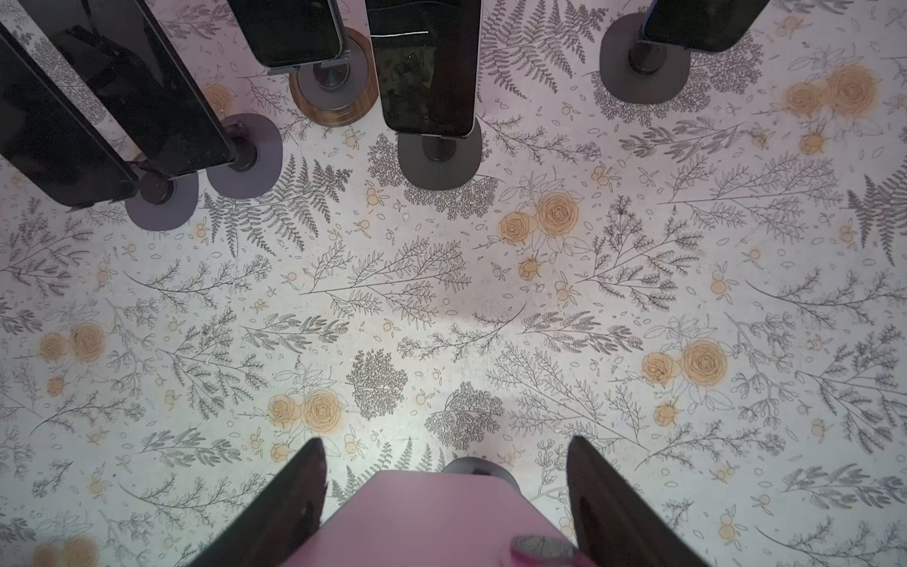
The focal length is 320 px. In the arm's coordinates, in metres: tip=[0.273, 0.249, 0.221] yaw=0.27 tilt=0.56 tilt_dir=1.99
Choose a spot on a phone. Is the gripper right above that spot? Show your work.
Phone: pixel (423, 34)
Going straight down, the gripper lands at: (464, 352)
Gap right in the picture ≈ -0.021 m
Gap up in the picture ≈ 0.200 m
Picture right, in the arm's axes = (cos(yaw), sin(yaw)) = (cos(0.27), sin(0.27)) = (0.964, 0.267)
Picture up, in the arm's axes = (-sin(yaw), cos(yaw)) = (-0.267, 0.964)
Move = gap right × picture right + gap up × picture up = -0.021 × (0.964, 0.267) + 0.200 × (-0.267, 0.964) = (-0.074, 0.187) m
New position = tip + move = (0.273, 0.249) + (-0.074, 0.187) = (0.199, 0.436) m
Distance to move = √((-0.074)² + 0.187²) = 0.201 m
Lined up (within 0.02 m)? 0.201 ≥ 0.02, so no
